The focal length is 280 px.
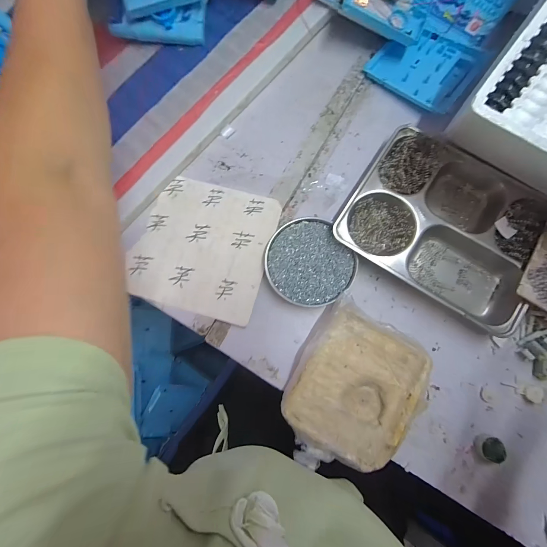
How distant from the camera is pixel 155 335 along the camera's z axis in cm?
76.9

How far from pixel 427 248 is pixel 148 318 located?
70.3cm

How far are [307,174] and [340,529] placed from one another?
0.46 metres

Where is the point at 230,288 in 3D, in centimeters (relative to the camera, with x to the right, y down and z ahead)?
(-6.7, 2.4, 43.2)

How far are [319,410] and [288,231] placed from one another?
26.1 centimetres

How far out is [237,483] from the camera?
227 mm

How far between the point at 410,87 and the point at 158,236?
0.49m

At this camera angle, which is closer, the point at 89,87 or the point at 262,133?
the point at 89,87

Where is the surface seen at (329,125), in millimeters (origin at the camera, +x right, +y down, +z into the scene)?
(96, -252, 470)

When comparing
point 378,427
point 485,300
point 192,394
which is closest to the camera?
point 378,427

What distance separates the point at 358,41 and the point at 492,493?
2.425 ft

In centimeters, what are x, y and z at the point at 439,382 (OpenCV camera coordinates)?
(24.3, 16.1, 40.5)

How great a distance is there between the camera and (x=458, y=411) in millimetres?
396

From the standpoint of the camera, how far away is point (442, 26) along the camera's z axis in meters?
0.47

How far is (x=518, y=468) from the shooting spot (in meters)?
0.38

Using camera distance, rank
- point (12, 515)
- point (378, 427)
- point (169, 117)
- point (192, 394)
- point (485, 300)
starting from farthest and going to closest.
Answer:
point (192, 394), point (169, 117), point (485, 300), point (378, 427), point (12, 515)

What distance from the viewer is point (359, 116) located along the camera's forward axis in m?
0.48

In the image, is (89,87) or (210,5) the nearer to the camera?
(89,87)

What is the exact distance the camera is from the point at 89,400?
163 millimetres

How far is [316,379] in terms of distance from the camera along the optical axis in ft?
1.26

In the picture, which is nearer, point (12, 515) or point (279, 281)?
point (12, 515)

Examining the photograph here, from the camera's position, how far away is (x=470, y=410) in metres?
0.40

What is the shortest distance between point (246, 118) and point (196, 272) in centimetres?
28.2
